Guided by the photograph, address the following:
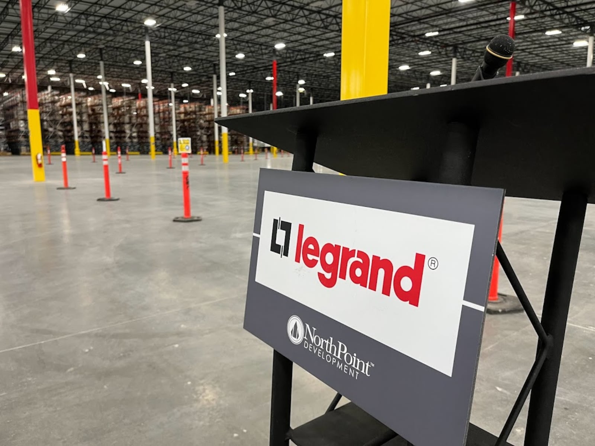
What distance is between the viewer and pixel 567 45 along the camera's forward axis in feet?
96.6

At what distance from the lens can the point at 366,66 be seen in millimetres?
4176

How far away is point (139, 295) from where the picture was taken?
3773mm

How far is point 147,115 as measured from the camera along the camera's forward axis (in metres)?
35.4

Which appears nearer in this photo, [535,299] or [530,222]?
[535,299]

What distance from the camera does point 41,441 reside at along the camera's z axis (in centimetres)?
193

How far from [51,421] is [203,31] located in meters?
28.3

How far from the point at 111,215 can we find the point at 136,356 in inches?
216

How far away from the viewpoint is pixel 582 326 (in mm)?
3201

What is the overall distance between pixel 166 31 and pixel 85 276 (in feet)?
86.6

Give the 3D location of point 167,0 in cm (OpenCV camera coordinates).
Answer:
(-643, -1100, 2175)

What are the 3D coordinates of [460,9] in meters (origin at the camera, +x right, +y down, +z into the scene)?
(8.18, -10.73, 22.12)

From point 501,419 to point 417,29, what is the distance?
27433 millimetres

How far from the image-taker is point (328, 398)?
7.54ft

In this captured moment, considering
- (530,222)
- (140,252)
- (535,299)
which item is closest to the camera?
(535,299)

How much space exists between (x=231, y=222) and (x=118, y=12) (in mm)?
21924

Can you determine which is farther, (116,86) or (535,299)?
(116,86)

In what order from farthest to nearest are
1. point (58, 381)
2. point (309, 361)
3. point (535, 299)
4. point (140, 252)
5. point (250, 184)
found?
point (250, 184) > point (140, 252) > point (535, 299) > point (58, 381) > point (309, 361)

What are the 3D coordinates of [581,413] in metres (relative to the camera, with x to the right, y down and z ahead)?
(1.39, 0.94, 2.16)

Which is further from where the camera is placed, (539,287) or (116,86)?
(116,86)

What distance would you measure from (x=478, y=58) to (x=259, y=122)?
121ft

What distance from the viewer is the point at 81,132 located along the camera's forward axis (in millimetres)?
34812

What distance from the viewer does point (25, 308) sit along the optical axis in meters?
3.48
